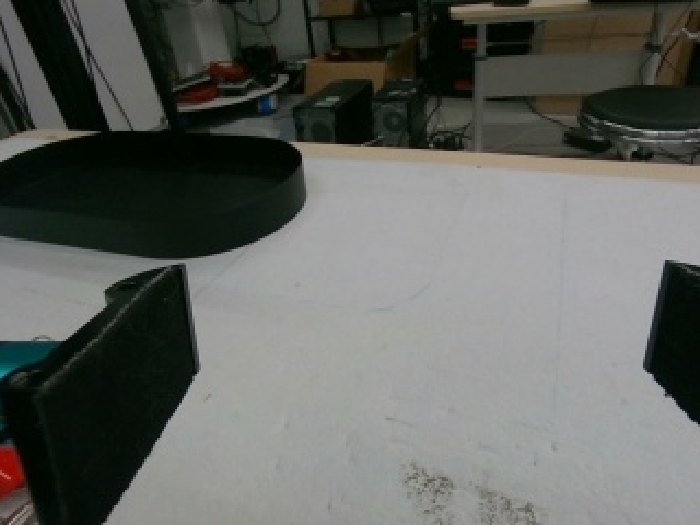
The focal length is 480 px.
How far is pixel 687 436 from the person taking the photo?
179mm

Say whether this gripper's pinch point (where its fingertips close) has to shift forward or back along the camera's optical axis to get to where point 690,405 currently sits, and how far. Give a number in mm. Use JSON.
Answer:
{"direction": "back", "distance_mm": 32}

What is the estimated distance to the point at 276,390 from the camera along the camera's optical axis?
222 mm

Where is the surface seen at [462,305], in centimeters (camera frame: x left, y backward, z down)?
(-6.2, -25.8, 2.3)

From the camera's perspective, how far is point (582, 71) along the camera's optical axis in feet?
5.910

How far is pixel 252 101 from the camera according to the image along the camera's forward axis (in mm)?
2920

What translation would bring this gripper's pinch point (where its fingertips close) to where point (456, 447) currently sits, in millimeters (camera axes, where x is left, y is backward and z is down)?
(-29, -75, 67)

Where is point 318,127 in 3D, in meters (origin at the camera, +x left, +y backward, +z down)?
(0.111, -1.699, -0.479)

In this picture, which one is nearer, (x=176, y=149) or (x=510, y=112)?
(x=176, y=149)

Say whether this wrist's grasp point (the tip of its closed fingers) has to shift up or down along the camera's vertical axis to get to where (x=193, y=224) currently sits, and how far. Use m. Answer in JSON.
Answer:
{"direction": "up", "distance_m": 0.031}

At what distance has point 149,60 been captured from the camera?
0.413 metres

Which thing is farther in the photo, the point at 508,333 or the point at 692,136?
the point at 692,136

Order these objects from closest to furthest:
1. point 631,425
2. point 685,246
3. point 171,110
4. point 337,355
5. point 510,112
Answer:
point 631,425 → point 337,355 → point 685,246 → point 171,110 → point 510,112

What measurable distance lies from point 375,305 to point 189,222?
13.7 cm

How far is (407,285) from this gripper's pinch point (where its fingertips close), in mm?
167

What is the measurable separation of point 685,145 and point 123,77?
2.138m

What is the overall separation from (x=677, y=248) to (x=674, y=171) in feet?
0.404

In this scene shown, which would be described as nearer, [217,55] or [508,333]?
[508,333]

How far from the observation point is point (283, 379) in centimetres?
22.7

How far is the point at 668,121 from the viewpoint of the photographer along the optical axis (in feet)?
3.345

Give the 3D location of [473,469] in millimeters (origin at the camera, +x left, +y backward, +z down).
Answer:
(-47, -178, 78)

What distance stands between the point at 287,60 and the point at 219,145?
302.8 centimetres

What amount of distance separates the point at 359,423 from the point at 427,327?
0.067 metres

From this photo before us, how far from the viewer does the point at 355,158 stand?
1.468 feet

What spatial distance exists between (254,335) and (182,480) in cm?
8.3

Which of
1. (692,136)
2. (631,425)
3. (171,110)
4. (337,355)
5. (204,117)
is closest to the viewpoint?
(631,425)

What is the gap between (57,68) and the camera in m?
1.270
